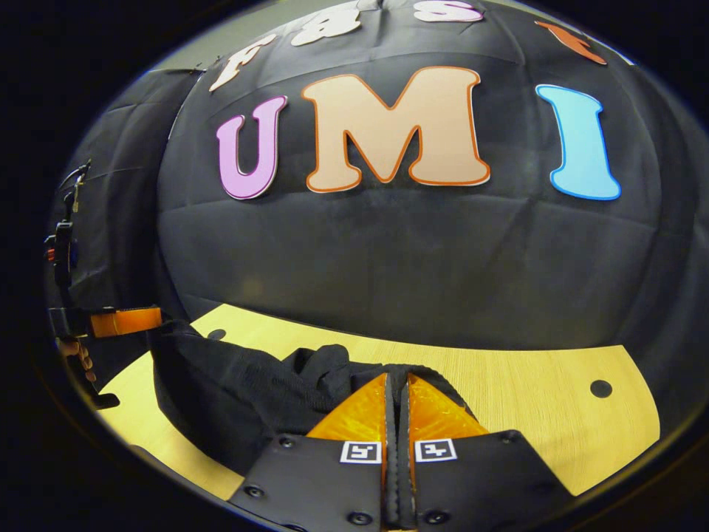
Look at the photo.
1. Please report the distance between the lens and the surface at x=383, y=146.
0.389 metres
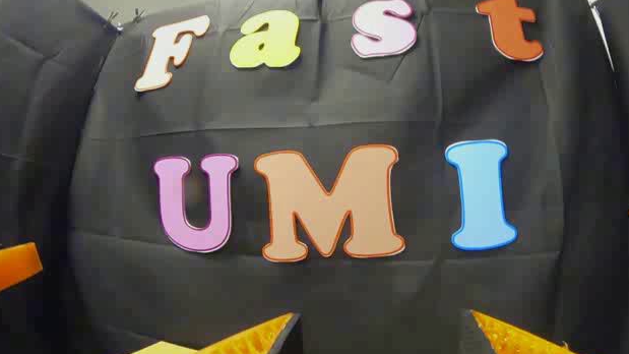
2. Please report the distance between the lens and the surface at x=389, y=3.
0.864 metres
